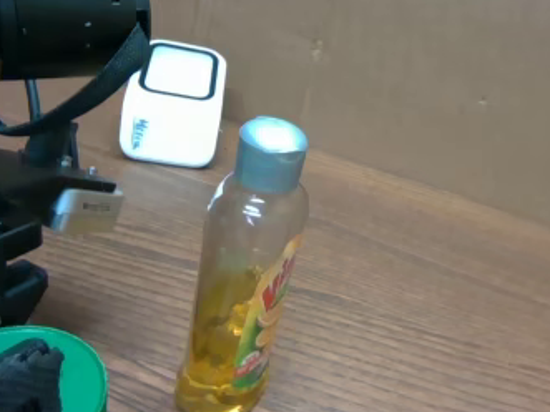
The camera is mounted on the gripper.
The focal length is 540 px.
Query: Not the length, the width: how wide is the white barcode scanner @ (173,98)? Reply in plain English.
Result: From the image, the width of the white barcode scanner @ (173,98) is estimated at 8.6 centimeters.
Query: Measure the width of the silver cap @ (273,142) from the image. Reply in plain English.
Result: A gripper closing on the silver cap @ (273,142) needs an opening of about 2.8 centimeters.
